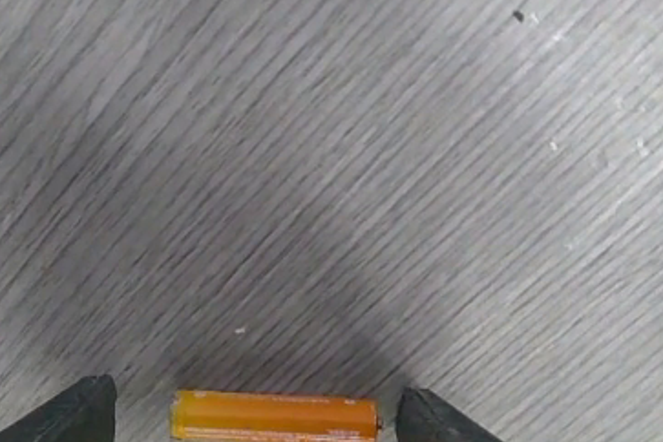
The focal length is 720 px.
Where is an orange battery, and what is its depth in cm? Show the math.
Location: (331, 422)
Opposite edges: (170, 414), (380, 424)
Size in the image = √((380 - 170)² + (424 - 414)²) = 210 px
True size ≈ 4.3 cm
Depth = focal length × true size / size in the image = 720 × 4.3 / 210 = 14.7 cm
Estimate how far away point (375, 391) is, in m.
0.15
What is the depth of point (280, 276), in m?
0.14
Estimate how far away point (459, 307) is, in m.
0.14
